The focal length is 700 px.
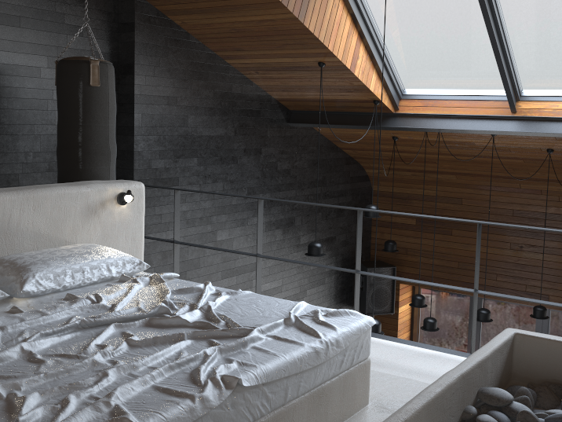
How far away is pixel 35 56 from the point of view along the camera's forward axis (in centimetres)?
569

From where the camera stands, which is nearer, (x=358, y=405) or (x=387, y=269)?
(x=358, y=405)

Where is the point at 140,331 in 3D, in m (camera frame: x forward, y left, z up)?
(3.05, 0.60, -0.51)

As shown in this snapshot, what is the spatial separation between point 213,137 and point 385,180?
11.5 feet

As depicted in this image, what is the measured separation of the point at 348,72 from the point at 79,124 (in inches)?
108

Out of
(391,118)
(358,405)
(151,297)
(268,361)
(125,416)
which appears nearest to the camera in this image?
(125,416)

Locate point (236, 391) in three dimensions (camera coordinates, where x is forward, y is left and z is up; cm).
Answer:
(250, 15, -64)

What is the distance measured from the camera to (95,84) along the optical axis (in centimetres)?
516

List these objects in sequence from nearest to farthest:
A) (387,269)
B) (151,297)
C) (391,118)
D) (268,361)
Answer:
1. (268,361)
2. (151,297)
3. (391,118)
4. (387,269)

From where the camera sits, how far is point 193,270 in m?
7.20

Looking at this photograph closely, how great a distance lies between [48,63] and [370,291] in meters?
5.49

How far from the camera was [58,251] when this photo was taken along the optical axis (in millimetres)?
3877

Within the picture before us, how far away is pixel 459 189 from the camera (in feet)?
30.7

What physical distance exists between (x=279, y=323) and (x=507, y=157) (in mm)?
5691

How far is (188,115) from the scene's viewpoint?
691cm

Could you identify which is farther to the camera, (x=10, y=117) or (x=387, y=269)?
(x=387, y=269)

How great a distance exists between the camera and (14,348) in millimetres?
2686

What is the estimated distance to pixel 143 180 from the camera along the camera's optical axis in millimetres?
6517

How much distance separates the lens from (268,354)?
9.10 feet

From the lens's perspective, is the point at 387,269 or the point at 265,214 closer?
the point at 265,214

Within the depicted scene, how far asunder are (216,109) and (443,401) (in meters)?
5.14

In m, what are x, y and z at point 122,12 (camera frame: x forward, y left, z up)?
(6.31, 1.43, 1.79)

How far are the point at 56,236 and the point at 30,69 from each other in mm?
2062
